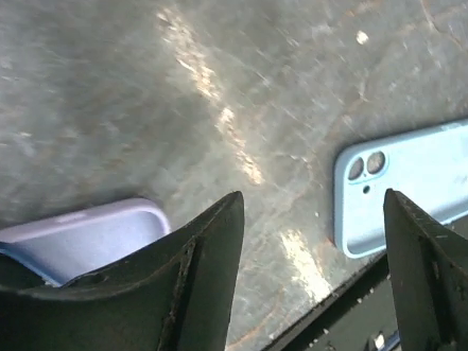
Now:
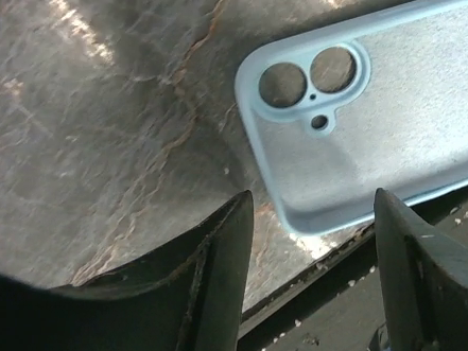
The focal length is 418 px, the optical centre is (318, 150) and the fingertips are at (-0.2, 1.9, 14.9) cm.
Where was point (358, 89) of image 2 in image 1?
[384, 173]
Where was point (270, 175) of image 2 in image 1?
[340, 218]
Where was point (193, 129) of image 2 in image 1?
[308, 188]
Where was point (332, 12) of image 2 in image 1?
[378, 133]
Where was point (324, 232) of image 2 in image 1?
[364, 254]
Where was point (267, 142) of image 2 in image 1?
[344, 198]
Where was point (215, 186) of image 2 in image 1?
[309, 222]
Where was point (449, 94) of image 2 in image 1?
[421, 180]
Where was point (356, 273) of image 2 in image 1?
[362, 292]
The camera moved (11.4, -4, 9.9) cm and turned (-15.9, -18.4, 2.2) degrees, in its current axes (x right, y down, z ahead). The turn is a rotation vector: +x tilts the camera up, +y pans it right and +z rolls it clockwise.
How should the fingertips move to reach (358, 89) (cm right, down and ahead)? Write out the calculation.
Same point in image 1: (384, 173)
Lens distortion: small
Without the rotation = (384, 173) rotated by (15.9, 18.4, -2.2) degrees = (538, 44)
Disparity in x = 538 - 358 = 180 px
Pixels from centre = 538 - 318 = 220 px
Depth = (focal length · move right - pixels from centre · move ahead) / disparity = (418 · 11.4 - 220 · 9.9) / 180 = (4765.2 - 2178) / 180 = 2587.2 / 180 = 14.4 cm
Right of the camera = (x - centre x) · depth / focal length = (358 - 318) · 14.4 / 418 = 1.4 cm
Down from the camera = (y - centre y) · depth / focal length = (89 - 150) · 14.4 / 418 = -2.1 cm
From the fingertips = (right, down, depth) - fingertips = (1.4, -2.1, 14.4) - (-0.2, 1.9, 14.9) = (1.6, -4.0, -0.5) cm
Between the fingers? no
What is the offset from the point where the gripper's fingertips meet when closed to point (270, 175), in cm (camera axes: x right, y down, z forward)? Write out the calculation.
Same point in image 1: (340, 218)
Lens distortion: small
Without the rotation = (340, 218) rotated by (15.9, 18.4, -2.2) degrees = (483, 97)
Disparity in x = 483 - 270 = 213 px
Pixels from centre = 483 - 318 = 165 px
Depth = (focal length · move right - pixels from centre · move ahead) / disparity = (418 · 11.4 - 165 · 9.9) / 213 = (4765.2 - 1633.5) / 213 = 3131.7 / 213 = 14.7 cm
Right of the camera = (x - centre x) · depth / focal length = (270 - 318) · 14.7 / 418 = -1.7 cm
Down from the camera = (y - centre y) · depth / focal length = (175 - 150) · 14.7 / 418 = 0.9 cm
From the fingertips = (right, down, depth) - fingertips = (-1.7, 0.9, 14.7) - (-0.2, 1.9, 14.9) = (-1.5, -1.0, -0.2) cm
Between the fingers? maybe
